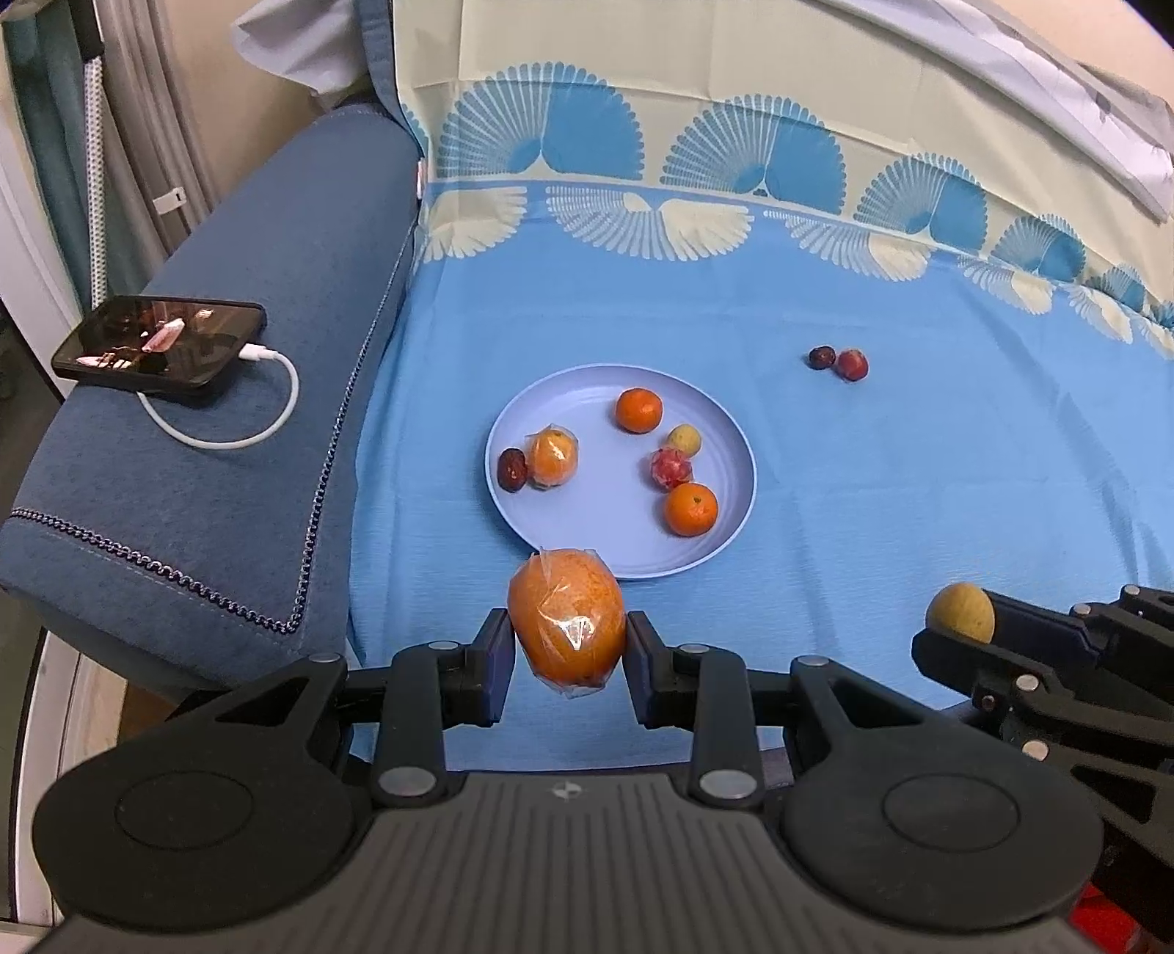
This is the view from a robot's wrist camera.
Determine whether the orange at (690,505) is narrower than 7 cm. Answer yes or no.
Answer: Yes
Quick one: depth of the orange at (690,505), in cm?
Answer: 36.7
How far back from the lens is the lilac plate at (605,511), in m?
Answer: 0.392
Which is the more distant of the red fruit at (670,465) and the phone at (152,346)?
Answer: red fruit
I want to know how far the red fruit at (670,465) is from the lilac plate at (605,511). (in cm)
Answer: 5.7
